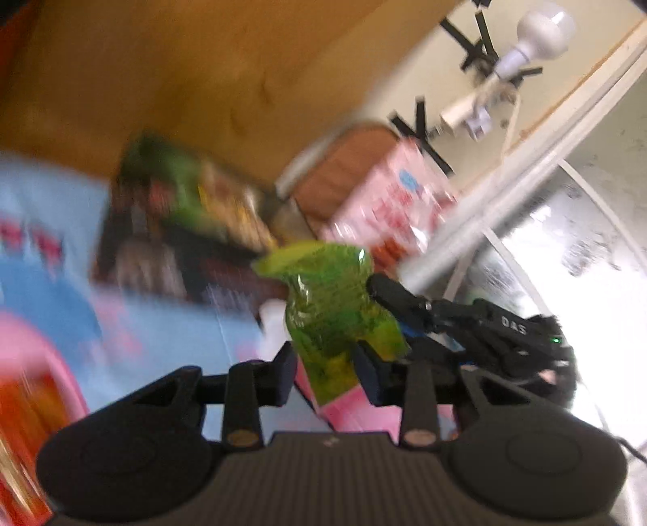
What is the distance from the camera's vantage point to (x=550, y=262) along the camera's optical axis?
1.747ft

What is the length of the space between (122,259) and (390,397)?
0.618ft

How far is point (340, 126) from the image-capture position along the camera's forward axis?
374 millimetres

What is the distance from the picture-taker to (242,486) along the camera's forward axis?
0.140 feet

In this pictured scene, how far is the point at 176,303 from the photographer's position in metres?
0.222

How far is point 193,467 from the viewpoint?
0.046 m

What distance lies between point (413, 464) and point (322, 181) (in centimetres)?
42.1

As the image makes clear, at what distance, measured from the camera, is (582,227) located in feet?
1.584

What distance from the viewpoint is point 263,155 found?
36.8cm

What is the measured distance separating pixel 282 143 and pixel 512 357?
34.9 cm

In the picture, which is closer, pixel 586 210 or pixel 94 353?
pixel 94 353

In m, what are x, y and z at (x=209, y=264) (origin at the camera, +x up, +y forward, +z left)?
(0.010, 0.210, 0.089)

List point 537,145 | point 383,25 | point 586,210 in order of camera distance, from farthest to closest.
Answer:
point 537,145, point 586,210, point 383,25

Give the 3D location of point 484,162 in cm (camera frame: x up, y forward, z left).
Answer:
(25.4, 56.4, -33.5)

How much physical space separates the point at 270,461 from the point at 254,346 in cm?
21.8

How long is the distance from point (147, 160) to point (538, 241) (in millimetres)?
709

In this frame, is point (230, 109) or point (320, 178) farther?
point (320, 178)

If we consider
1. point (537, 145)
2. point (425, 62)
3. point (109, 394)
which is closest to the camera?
point (109, 394)

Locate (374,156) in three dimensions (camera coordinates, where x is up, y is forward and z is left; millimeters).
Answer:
(180, 418, -65)

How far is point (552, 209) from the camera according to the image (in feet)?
1.757

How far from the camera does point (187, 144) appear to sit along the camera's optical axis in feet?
1.004

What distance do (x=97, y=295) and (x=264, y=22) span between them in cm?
28.7

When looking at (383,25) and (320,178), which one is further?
(320,178)
